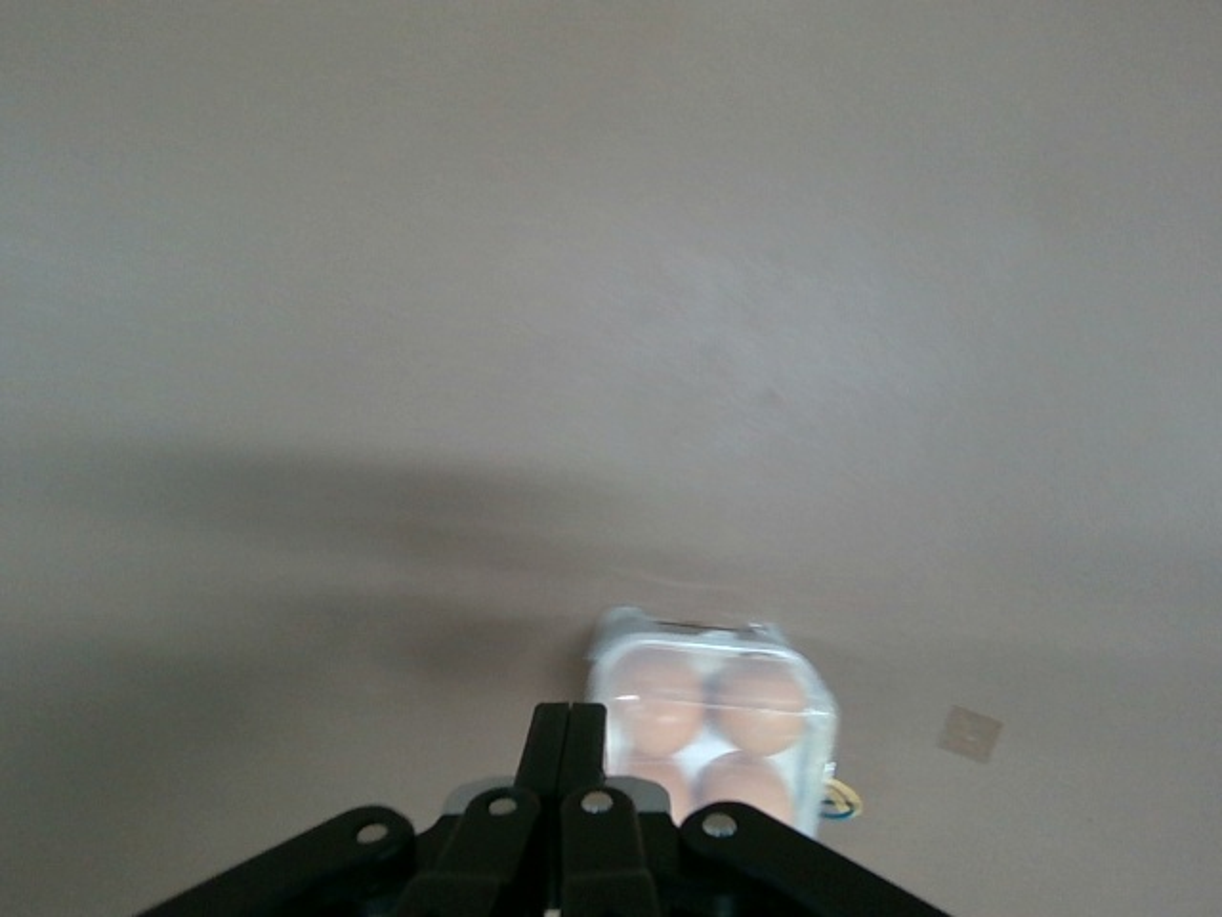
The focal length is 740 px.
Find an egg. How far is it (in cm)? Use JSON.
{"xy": [760, 696], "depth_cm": 31.2}
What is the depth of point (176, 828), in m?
0.346
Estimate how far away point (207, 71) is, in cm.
32.1
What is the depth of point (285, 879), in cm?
9.8
